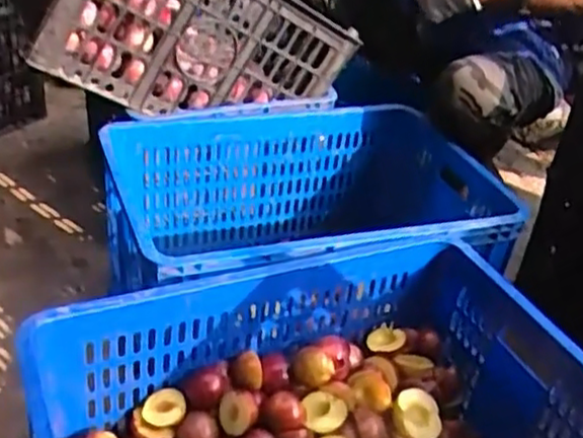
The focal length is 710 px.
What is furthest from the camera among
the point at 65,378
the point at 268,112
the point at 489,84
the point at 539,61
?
the point at 539,61

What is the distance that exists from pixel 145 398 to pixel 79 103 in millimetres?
1111

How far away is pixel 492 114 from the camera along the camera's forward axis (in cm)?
106.3

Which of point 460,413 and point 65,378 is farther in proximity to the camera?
point 460,413

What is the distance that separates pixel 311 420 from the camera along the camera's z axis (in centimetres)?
80.7

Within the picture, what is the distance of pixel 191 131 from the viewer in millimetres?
1105

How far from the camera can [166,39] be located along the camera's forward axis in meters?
1.052

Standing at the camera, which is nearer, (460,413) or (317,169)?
(460,413)

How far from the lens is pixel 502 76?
105.2cm

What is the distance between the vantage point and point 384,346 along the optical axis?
0.895 metres

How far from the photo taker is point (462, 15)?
121.4 centimetres

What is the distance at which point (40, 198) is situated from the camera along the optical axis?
4.589 feet

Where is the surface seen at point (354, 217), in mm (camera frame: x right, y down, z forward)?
(116, -3, 1289)

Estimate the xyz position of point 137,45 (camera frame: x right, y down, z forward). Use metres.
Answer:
(-0.233, -0.262, 1.058)

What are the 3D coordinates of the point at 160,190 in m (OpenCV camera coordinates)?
(-0.213, -0.047, 1.150)

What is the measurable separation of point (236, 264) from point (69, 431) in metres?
0.255

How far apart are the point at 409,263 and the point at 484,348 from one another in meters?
0.141

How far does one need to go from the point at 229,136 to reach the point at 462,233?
0.406 meters

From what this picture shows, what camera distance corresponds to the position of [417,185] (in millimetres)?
1259

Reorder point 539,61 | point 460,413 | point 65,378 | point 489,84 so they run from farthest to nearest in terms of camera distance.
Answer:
point 539,61 > point 489,84 > point 460,413 > point 65,378

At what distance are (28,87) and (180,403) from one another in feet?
3.381

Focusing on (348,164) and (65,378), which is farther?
(348,164)

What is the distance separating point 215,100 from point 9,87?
60.8cm
